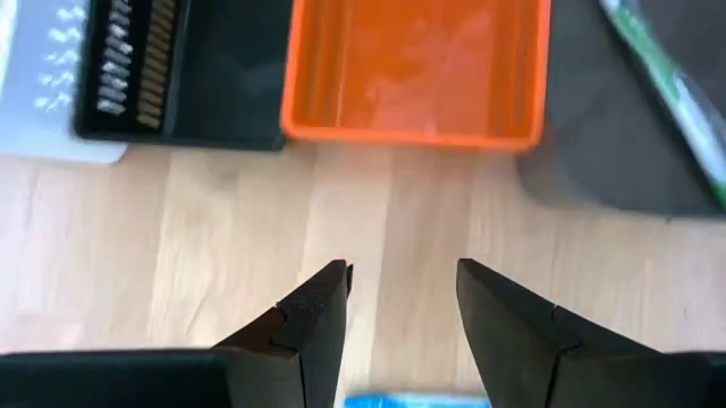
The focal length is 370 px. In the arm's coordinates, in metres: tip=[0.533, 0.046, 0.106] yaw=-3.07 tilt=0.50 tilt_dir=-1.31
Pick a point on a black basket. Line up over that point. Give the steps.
Black basket: at (183, 74)
Where the gripper would land: (403, 265)
Error right in the picture ≈ -0.138 m
Error up in the picture ≈ 0.121 m
Picture right, in the arm's axes = (cos(yaw), sin(yaw)) = (cos(-3.07), sin(-3.07)) = (-0.997, -0.072)
Picture up, in the arm's axes = (-sin(yaw), cos(yaw)) = (0.072, -0.997)
Move = error right · picture right + error up · picture up = -0.138 · (-0.997, -0.072) + 0.121 · (0.072, -0.997) = (0.146, -0.111) m
Goal = tip + move = (0.533, 0.046) + (0.146, -0.111) = (0.679, -0.065) m
Distance to move = √(0.146² + (-0.111)²) = 0.183 m
Already lined up (within 0.02 m)? 0.183 ≥ 0.02, so no
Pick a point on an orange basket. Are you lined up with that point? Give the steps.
Orange basket: at (416, 71)
Where the gripper would land: (403, 265)
Error right in the picture ≈ 0.010 m
Error up in the picture ≈ 0.113 m
Picture right, in the arm's axes = (cos(yaw), sin(yaw)) = (cos(-3.07), sin(-3.07)) = (-0.997, -0.072)
Picture up, in the arm's axes = (-sin(yaw), cos(yaw)) = (0.072, -0.997)
Move = error right · picture right + error up · picture up = 0.010 · (-0.997, -0.072) + 0.113 · (0.072, -0.997) = (-0.002, -0.113) m
Goal = tip + move = (0.533, 0.046) + (-0.002, -0.113) = (0.531, -0.067) m
Distance to move = √((-0.002)² + (-0.113)²) = 0.113 m
Lined up (within 0.02 m)? 0.113 ≥ 0.02, so no
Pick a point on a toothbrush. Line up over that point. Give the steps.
Toothbrush: at (699, 119)
Where the gripper would land: (403, 265)
Error right in the picture ≈ 0.147 m
Error up in the picture ≈ 0.072 m
Picture right, in the arm's axes = (cos(yaw), sin(yaw)) = (cos(-3.07), sin(-3.07)) = (-0.997, -0.072)
Picture up, in the arm's axes = (-sin(yaw), cos(yaw)) = (0.072, -0.997)
Move = error right · picture right + error up · picture up = 0.147 · (-0.997, -0.072) + 0.072 · (0.072, -0.997) = (-0.141, -0.082) m
Goal = tip + move = (0.533, 0.046) + (-0.141, -0.082) = (0.392, -0.036) m
Distance to move = √((-0.141)² + (-0.082)²) = 0.163 m
Already lined up (within 0.02 m)? 0.163 ≥ 0.02, so no
